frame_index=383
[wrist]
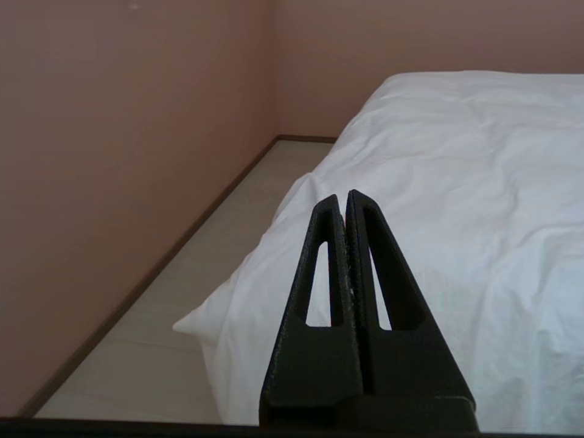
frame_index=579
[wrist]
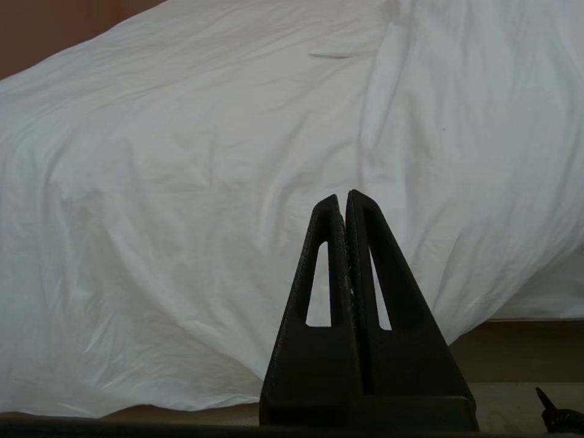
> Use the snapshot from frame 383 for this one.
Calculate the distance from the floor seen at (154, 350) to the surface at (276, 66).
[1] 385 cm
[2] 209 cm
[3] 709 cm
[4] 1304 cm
2
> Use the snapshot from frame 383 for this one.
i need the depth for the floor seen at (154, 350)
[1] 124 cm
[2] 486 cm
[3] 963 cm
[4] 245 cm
1
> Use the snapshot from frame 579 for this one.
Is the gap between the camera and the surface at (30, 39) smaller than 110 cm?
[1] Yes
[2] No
2
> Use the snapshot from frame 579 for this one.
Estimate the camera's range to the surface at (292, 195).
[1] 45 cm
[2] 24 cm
1
